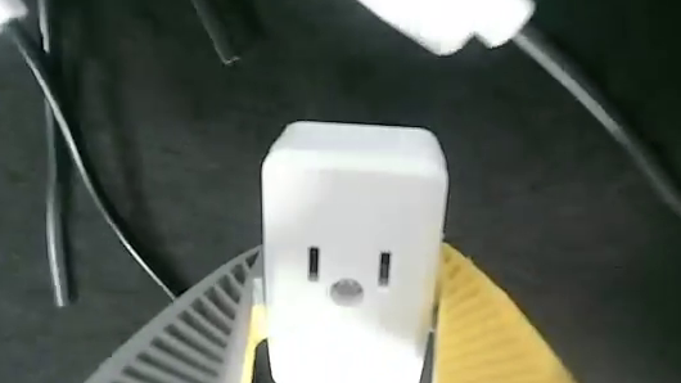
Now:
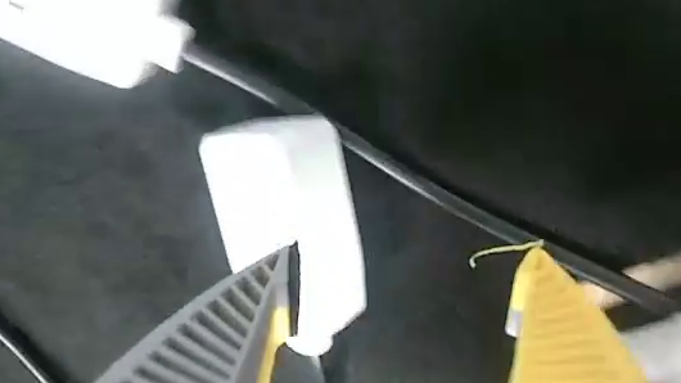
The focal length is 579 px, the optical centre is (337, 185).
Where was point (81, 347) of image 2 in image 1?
hidden
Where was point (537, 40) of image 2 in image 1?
out of view
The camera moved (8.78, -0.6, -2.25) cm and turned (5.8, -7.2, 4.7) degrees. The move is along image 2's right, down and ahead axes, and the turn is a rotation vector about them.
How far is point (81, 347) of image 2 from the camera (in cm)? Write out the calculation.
Match in image 1: hidden, so can't triangulate
Depth ≈ 21.7 cm
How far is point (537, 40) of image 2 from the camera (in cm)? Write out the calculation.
Match in image 1: out of view, so can't triangulate
Depth ≈ 14.4 cm
